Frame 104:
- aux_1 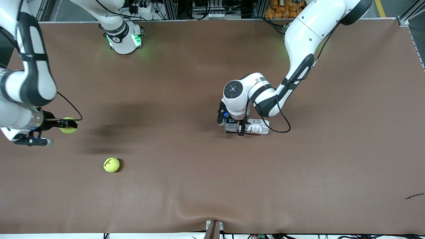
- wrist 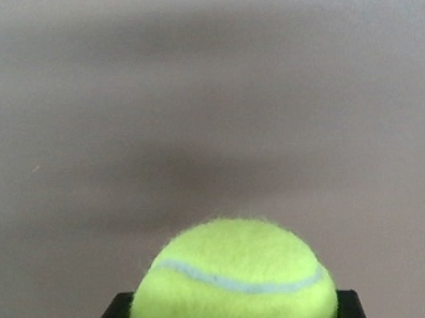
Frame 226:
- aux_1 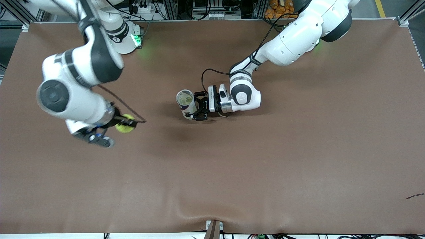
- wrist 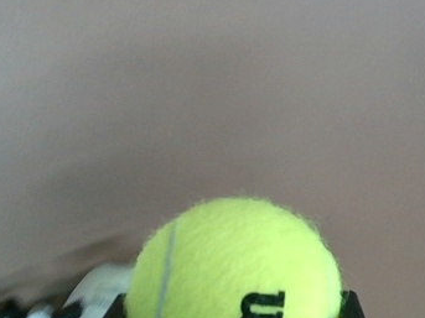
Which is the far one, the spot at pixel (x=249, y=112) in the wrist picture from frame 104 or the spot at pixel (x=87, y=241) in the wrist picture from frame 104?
spot at pixel (x=87, y=241) in the wrist picture from frame 104
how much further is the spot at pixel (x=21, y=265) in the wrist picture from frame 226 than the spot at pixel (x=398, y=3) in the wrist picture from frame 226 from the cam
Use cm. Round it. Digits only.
11
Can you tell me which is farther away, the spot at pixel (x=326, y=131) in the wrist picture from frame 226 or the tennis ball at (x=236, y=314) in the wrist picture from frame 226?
spot at pixel (x=326, y=131) in the wrist picture from frame 226
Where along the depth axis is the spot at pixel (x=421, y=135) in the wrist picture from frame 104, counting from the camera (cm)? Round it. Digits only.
31
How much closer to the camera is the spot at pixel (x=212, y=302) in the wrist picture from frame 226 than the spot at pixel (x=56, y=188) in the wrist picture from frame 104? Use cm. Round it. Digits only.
23
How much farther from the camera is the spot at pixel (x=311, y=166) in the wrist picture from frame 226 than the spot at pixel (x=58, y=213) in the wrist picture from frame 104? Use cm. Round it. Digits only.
7
